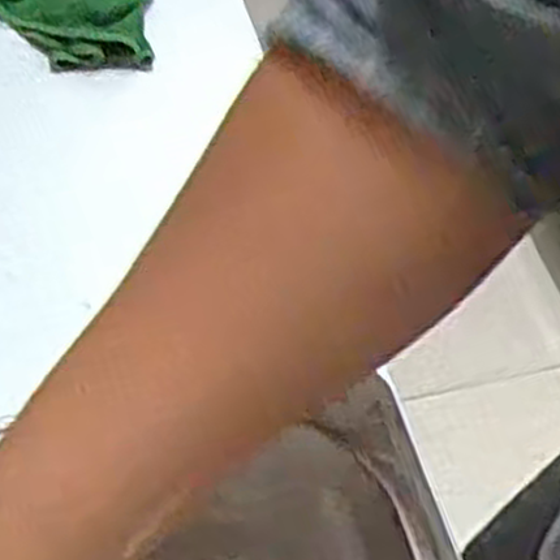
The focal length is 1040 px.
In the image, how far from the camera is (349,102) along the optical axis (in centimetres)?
25.9

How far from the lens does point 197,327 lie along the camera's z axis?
289 millimetres

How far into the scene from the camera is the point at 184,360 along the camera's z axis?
289mm

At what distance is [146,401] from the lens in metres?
0.288

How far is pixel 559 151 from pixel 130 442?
0.136m

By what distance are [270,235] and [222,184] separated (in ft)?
0.069

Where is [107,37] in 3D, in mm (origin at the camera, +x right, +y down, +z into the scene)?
(-109, -153, 648)

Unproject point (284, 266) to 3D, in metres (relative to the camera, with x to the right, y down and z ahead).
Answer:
(0.001, -0.004, 0.285)

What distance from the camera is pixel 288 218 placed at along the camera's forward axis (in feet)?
0.932

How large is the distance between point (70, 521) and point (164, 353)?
50mm

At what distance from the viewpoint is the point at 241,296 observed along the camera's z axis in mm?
287

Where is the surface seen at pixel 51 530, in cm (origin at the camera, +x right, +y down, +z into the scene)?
(-6.0, 6.6, 27.7)

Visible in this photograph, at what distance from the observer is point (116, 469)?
283 millimetres

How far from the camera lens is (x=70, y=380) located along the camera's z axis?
0.956 ft

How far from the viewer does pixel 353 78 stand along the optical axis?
0.845 ft
